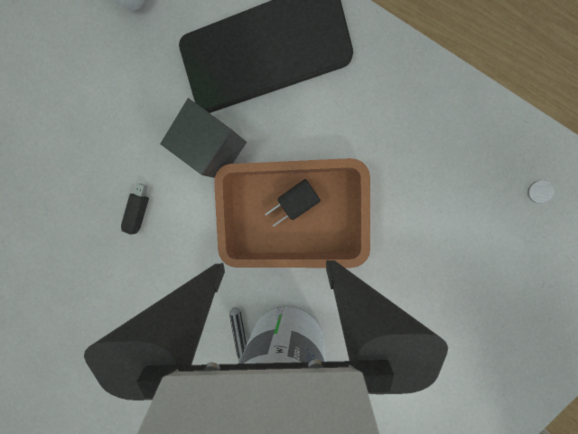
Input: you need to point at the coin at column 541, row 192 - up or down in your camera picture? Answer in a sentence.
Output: Shift up, then it points at the coin at column 541, row 192.
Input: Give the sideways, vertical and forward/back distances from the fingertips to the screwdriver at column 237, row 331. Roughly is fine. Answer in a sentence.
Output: Travel 4cm to the left, 12cm down and 5cm forward.
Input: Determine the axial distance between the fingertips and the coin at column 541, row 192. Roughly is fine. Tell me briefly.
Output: Around 8cm to go.
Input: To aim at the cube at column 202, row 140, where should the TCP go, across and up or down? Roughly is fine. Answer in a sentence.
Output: Move the gripper 6cm to the left and 6cm up.
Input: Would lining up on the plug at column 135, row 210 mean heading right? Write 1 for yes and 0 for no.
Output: 0
